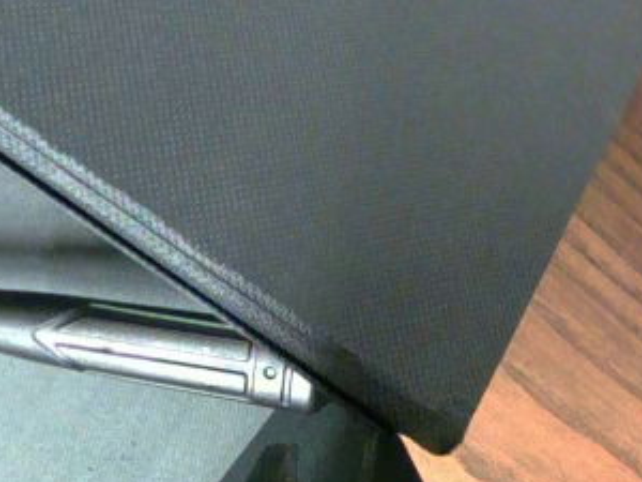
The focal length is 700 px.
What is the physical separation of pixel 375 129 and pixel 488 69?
2.5 centimetres

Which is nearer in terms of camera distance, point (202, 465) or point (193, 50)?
point (193, 50)

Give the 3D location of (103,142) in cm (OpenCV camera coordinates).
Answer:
(-3.0, -1.3, 9.3)

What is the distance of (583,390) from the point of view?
0.182m

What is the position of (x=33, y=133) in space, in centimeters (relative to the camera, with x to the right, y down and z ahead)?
(-3.8, -1.4, 9.0)

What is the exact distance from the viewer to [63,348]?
0.140 m

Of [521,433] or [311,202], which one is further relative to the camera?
[521,433]

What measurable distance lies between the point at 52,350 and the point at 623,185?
0.457ft

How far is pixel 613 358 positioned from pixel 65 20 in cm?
15.3

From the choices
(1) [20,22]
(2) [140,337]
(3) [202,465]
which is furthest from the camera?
(3) [202,465]

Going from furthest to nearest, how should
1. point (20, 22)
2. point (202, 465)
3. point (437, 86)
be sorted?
point (202, 465) > point (437, 86) > point (20, 22)

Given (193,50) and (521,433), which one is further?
(521,433)

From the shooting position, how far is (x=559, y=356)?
0.592 feet

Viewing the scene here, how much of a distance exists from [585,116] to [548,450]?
0.323 ft

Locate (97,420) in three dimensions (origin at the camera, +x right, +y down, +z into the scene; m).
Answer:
(-0.057, 0.045, 0.172)

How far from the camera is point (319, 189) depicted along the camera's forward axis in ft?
0.339

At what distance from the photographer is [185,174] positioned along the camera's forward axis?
9.6cm

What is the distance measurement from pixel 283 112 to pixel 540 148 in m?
0.045

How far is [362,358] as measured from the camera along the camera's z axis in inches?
3.94

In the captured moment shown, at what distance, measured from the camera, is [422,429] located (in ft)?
0.339

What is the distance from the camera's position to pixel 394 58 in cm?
11.2

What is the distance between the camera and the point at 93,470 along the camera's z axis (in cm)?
17.4

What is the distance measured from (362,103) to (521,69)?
3.1 centimetres
